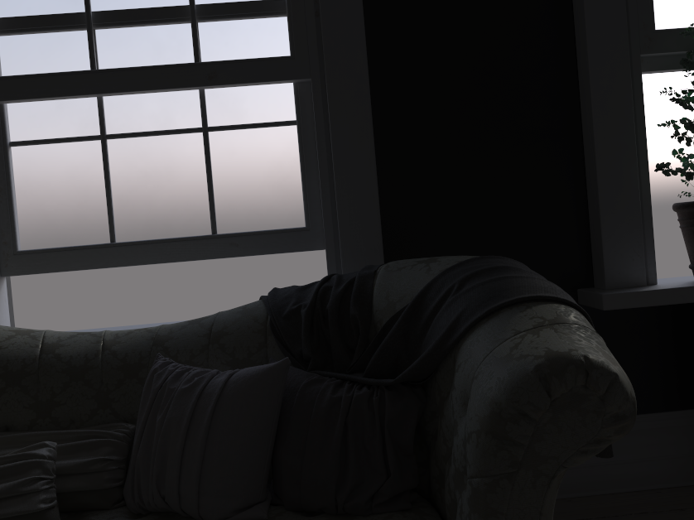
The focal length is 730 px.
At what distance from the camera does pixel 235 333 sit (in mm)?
2555

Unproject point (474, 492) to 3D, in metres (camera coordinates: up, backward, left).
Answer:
(-0.51, -1.61, -0.28)

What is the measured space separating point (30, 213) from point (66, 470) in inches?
51.1

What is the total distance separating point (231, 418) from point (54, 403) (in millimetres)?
732

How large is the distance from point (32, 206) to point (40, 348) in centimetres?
80

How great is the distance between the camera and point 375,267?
101 inches

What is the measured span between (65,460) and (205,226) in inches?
46.3

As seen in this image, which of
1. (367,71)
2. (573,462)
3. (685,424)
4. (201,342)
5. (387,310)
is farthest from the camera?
(685,424)

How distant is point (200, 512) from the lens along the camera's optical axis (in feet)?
6.82

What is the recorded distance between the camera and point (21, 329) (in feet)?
8.81

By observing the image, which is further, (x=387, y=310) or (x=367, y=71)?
(x=367, y=71)

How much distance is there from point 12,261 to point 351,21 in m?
1.73

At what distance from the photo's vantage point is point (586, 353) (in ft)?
5.13

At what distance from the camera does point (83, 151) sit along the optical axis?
313 cm

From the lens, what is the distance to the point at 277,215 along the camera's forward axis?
3162 millimetres

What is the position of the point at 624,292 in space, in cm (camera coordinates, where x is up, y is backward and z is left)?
(-13, -294, -112)

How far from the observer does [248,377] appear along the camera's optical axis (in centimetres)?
218

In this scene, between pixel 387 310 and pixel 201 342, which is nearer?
pixel 387 310

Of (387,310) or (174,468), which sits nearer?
(174,468)

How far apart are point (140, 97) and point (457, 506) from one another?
2.19 meters

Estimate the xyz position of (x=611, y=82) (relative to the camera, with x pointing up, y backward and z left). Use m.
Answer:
(0.75, -3.07, -1.12)

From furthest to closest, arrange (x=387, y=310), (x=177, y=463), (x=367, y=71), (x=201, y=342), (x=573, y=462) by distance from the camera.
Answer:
(x=367, y=71) → (x=201, y=342) → (x=387, y=310) → (x=177, y=463) → (x=573, y=462)

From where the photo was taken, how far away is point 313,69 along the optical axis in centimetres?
307
